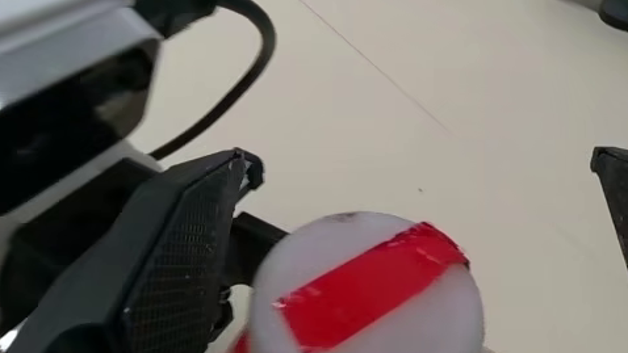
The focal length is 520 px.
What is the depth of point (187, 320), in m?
0.073
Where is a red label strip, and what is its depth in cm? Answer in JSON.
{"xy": [326, 311], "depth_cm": 9.1}
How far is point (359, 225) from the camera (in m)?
0.107
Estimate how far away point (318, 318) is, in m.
0.090
